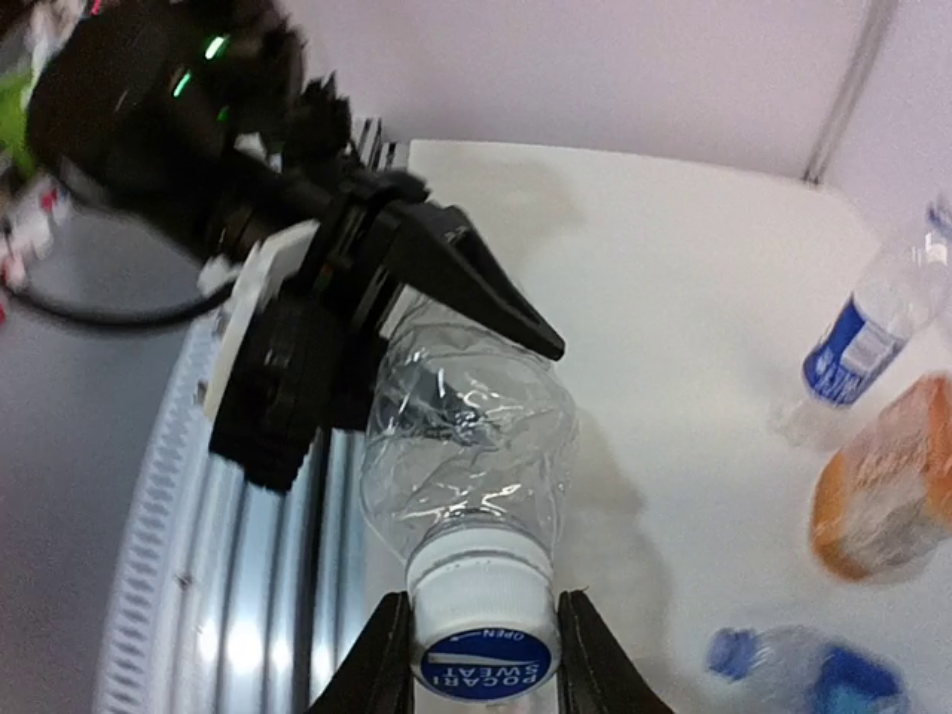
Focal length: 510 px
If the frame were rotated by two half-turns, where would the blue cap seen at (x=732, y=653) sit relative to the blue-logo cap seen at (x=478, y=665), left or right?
right
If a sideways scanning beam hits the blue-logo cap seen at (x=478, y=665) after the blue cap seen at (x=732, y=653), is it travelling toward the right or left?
left
